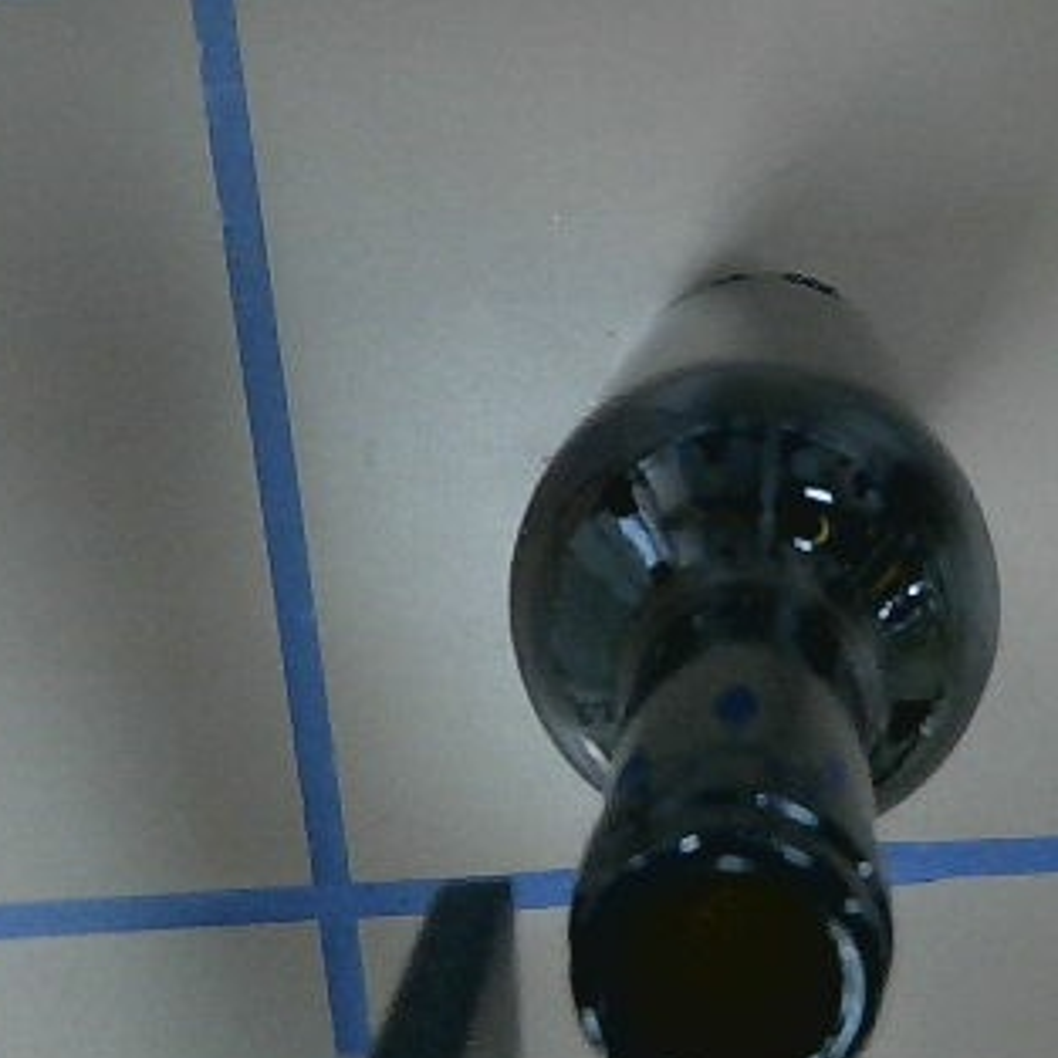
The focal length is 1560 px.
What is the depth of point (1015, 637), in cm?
38.4
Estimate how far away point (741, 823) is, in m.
0.141
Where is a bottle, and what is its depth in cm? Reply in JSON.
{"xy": [752, 599], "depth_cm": 19.7}
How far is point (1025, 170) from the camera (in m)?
0.363
